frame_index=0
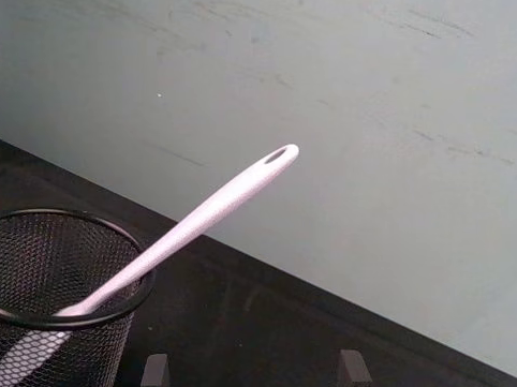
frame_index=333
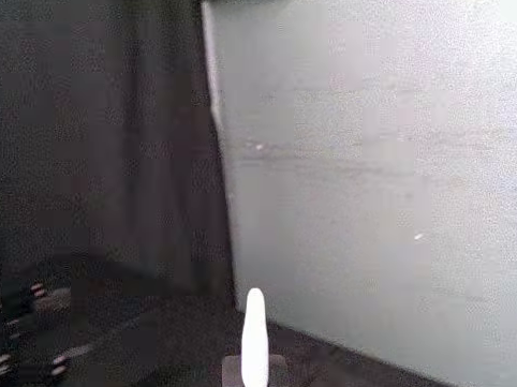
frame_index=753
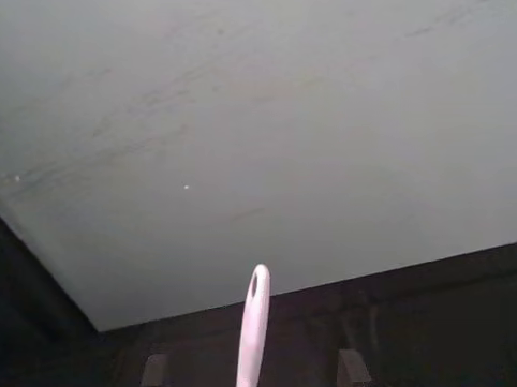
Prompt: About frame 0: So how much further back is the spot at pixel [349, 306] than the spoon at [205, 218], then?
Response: approx. 22.9cm

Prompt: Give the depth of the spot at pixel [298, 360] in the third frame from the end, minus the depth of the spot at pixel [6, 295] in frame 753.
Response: -50.8cm

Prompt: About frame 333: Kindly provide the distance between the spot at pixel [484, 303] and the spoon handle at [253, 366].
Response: approx. 65.4cm

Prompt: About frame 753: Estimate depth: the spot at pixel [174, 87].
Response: approx. 66.3cm

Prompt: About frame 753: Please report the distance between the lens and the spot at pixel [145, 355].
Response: approx. 45.3cm

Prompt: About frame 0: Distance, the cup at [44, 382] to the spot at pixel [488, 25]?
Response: approx. 64.7cm

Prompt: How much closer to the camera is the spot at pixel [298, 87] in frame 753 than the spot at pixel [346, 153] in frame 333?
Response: 11.7cm

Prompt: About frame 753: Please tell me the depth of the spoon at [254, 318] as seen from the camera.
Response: approx. 18.9cm

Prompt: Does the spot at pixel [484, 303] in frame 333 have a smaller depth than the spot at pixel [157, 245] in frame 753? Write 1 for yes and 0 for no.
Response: 1

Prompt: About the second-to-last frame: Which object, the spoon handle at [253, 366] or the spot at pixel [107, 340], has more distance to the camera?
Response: the spot at pixel [107, 340]

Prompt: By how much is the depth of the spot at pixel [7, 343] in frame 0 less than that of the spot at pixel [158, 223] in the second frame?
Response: 74.5cm

